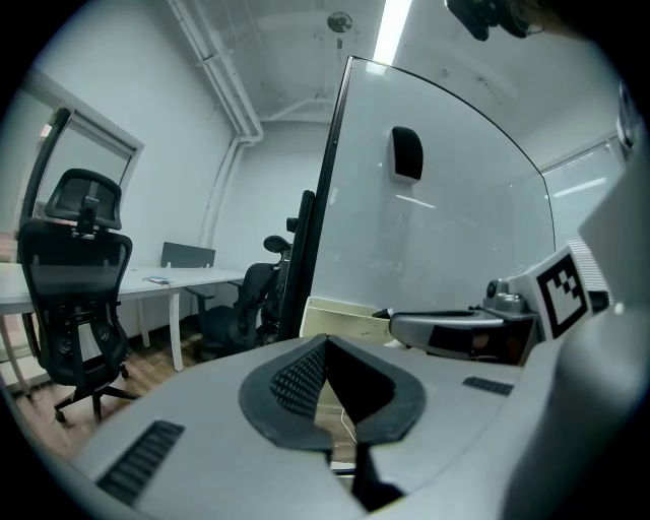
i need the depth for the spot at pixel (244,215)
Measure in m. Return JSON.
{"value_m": 1.89}

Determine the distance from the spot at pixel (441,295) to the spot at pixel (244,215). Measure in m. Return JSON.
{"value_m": 2.21}

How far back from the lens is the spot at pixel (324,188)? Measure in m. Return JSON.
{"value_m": 0.24}

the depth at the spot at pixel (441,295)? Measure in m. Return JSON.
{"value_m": 0.25}

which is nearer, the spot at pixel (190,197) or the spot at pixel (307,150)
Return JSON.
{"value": "spot at pixel (190,197)"}

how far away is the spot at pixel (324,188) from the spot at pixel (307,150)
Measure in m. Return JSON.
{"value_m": 2.19}

